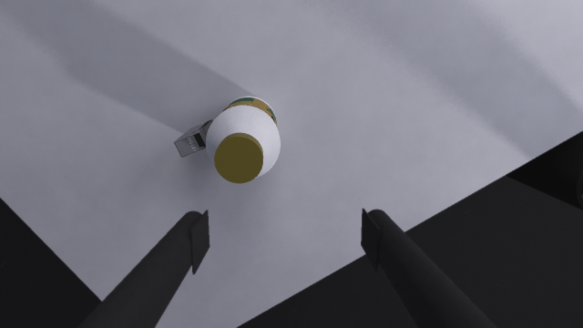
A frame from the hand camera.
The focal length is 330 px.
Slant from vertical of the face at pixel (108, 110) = 90°
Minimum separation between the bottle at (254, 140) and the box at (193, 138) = 0.6 centimetres
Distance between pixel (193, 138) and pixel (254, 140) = 8.9 centimetres
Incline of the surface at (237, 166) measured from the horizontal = 0°
